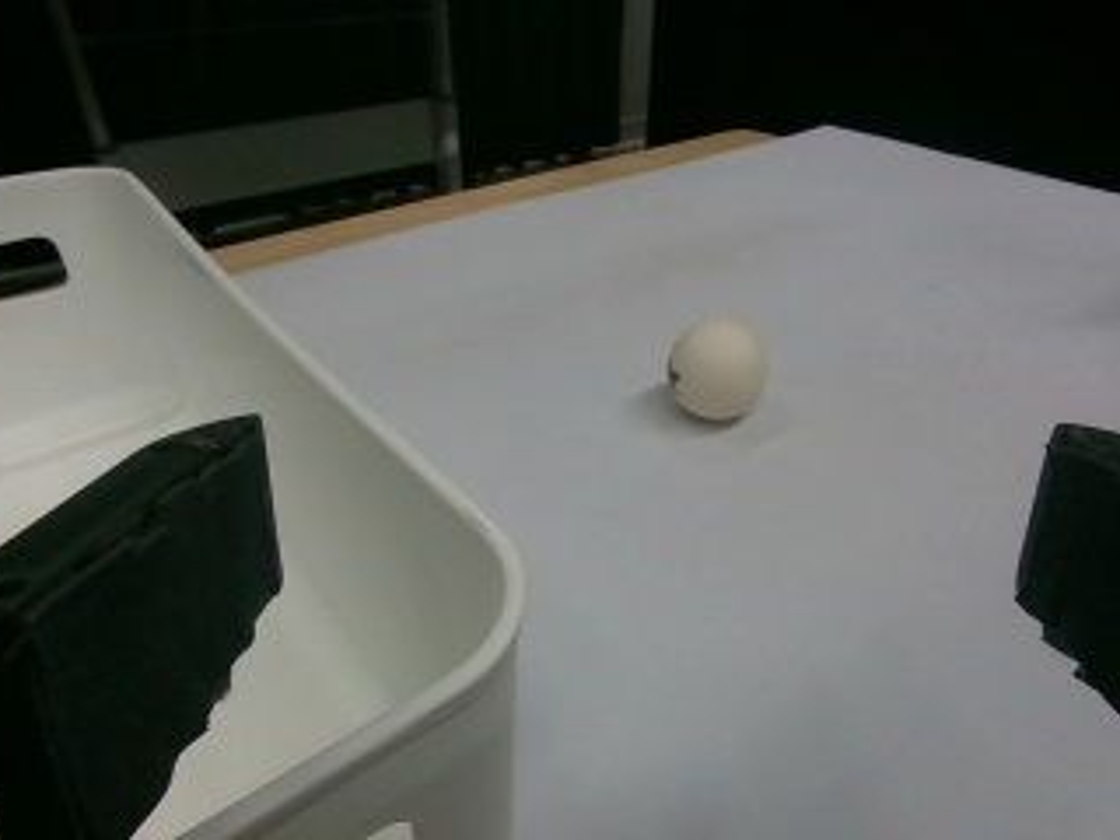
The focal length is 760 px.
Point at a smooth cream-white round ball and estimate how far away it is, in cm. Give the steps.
Location: (719, 358)
Edge pixels: (717, 320), (717, 421)
Size in pixels = 421 - 320 = 101 px
True size: about 4.0 cm
Depth = focal length * true size / size in pixels = 760 * 4.0 / 101 = 30.1 cm
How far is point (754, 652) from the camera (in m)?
0.218
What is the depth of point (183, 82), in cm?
151.6
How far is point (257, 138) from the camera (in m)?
1.631
